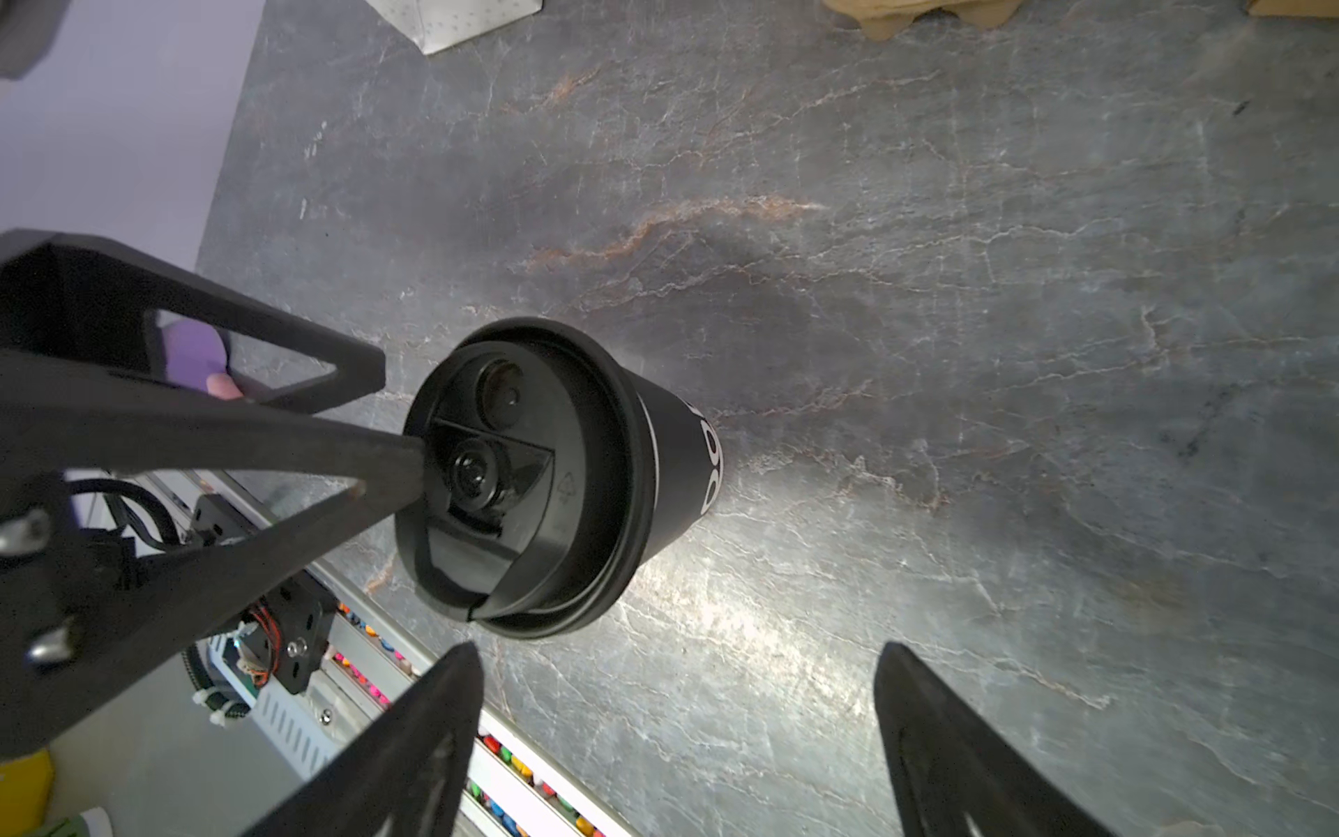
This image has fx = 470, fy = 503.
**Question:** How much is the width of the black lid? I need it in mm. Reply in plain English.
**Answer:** roughly 63 mm

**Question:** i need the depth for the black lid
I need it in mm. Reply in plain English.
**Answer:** About 117 mm from the camera.

